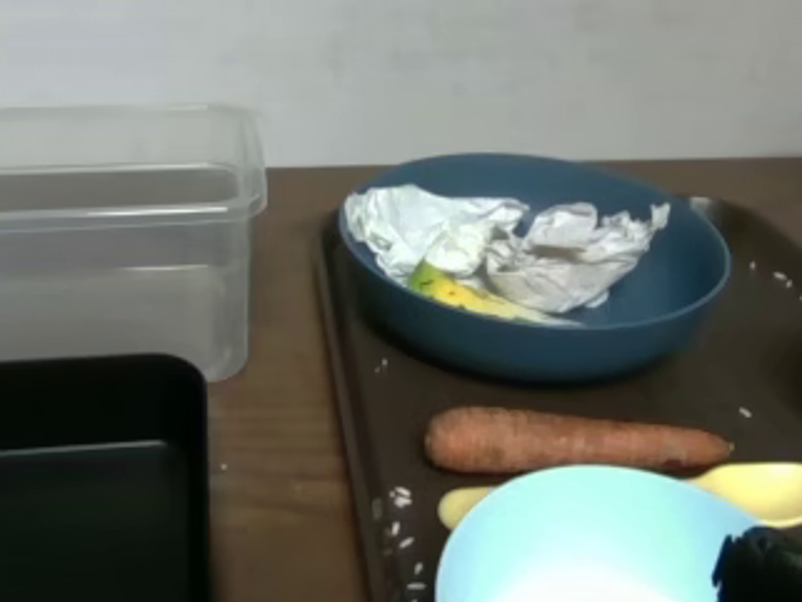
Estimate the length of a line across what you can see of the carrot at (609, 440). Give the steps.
Actual size: about 12.9 cm
Edge pixels: (425, 440), (725, 440)
Size in the image = 725 - 425 = 300 px
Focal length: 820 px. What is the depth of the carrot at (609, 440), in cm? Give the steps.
Depth = focal length * actual size / size in the image = 820 * 12.9 / 300 = 35.3 cm
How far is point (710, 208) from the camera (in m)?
0.551
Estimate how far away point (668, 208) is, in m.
0.447
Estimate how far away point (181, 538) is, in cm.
30.7
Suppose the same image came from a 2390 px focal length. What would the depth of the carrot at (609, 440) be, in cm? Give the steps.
Depth = focal length * actual size / size in the image = 2390 * 12.9 / 300 = 102.8 cm
